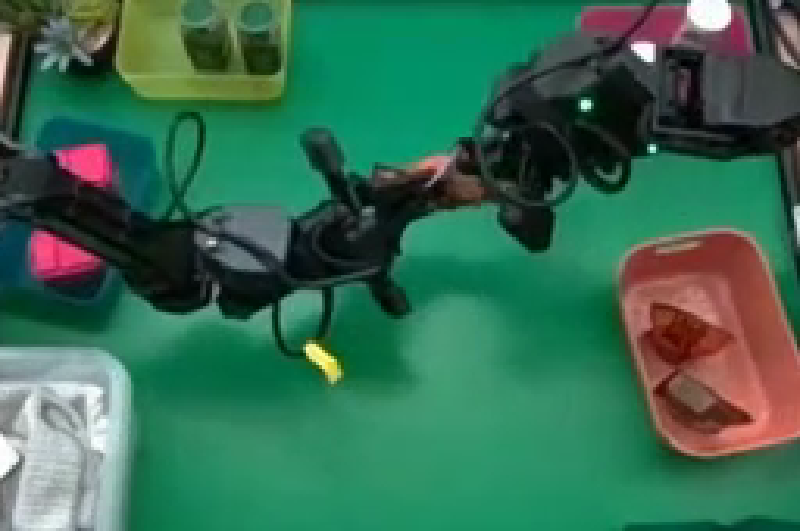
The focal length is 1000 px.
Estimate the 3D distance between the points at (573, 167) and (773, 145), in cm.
16.0
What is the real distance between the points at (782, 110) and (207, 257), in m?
0.453
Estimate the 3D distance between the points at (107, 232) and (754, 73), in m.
0.502
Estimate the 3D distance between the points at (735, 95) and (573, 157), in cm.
14.4
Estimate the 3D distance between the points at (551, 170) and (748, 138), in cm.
16.7
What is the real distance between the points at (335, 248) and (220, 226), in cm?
10.0
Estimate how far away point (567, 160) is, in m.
0.819
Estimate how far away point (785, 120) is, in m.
0.707
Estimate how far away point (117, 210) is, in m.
0.784
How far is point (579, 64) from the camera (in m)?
0.731
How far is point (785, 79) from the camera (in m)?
0.720
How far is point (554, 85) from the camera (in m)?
0.738
